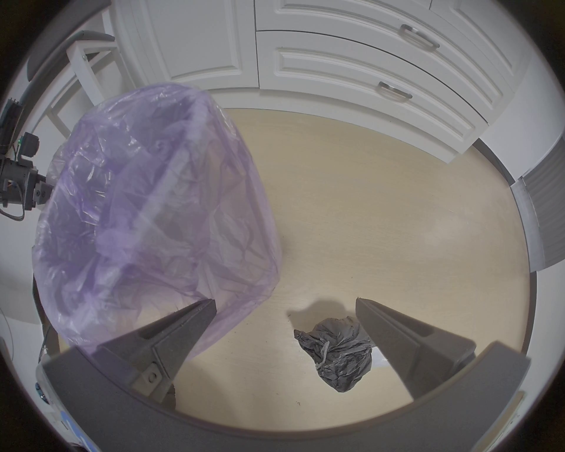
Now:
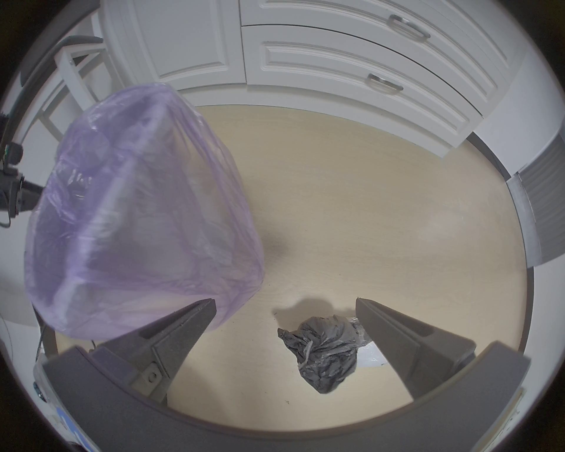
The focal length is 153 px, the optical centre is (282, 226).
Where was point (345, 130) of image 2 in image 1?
[355, 136]
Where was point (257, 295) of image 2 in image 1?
[272, 297]
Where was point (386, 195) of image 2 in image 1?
[395, 201]
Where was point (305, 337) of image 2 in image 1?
[321, 338]
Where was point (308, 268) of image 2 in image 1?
[321, 271]
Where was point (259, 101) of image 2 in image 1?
[270, 105]
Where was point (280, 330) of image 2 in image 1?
[296, 331]
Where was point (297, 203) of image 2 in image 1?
[311, 207]
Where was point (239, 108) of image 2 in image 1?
[251, 111]
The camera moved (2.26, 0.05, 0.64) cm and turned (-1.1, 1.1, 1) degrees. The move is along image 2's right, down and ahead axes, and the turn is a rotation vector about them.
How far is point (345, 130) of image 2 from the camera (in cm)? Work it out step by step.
In image 1: (355, 136)
Lens distortion: too large to triangulate
Depth by eye ≈ 41.2 cm
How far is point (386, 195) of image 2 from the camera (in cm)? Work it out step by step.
In image 1: (395, 201)
Lens distortion: too large to triangulate
Depth by eye ≈ 33.5 cm
